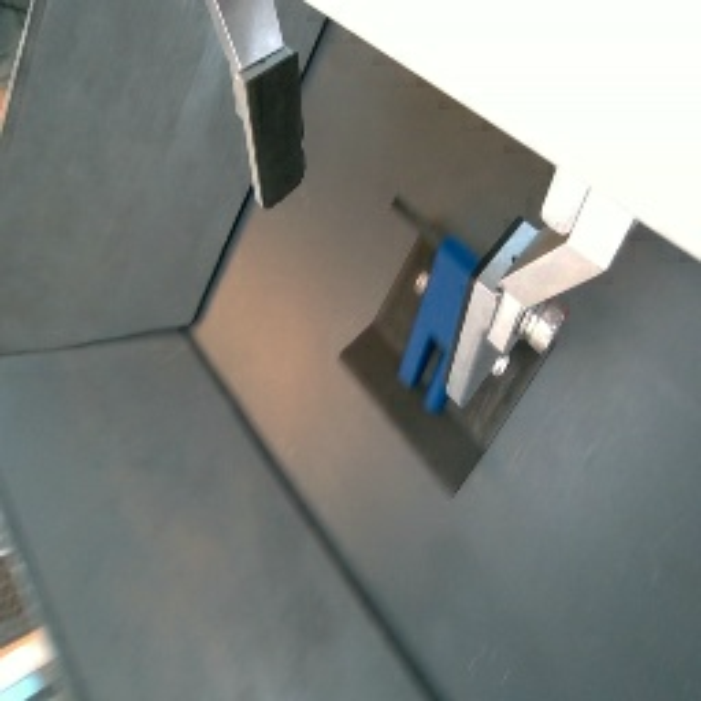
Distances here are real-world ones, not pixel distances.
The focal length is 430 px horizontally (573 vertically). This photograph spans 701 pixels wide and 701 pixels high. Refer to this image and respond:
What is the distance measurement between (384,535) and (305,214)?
230mm

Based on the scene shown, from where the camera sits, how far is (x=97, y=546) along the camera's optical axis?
14.83 inches

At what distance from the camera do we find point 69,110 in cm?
38.4

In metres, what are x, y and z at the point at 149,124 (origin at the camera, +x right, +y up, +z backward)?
(-0.180, 0.159, -0.396)

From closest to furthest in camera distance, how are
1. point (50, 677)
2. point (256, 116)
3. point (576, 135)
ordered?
point (576, 135) < point (256, 116) < point (50, 677)

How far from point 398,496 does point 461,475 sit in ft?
0.23

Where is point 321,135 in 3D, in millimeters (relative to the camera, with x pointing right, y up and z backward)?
(-19, 150, -395)

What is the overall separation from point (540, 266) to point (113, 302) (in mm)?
460

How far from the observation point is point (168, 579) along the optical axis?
14.51 inches

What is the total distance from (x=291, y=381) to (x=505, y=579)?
22.3 centimetres

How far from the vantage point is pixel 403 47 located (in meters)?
0.08

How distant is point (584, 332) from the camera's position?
29.5 centimetres

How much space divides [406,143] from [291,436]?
8.88 inches

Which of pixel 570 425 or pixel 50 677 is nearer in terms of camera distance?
pixel 570 425

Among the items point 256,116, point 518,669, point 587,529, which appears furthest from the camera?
point 518,669

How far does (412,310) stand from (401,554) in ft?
0.51

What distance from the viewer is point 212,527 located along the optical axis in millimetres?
389

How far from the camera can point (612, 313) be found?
0.943ft

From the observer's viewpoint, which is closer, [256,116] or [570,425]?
[256,116]

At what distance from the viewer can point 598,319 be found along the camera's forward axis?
0.956ft

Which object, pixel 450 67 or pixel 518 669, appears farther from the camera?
pixel 518 669

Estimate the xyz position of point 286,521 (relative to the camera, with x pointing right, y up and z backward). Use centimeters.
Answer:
(-5.2, -11.9, -39.4)

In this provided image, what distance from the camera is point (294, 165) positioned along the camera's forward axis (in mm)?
160
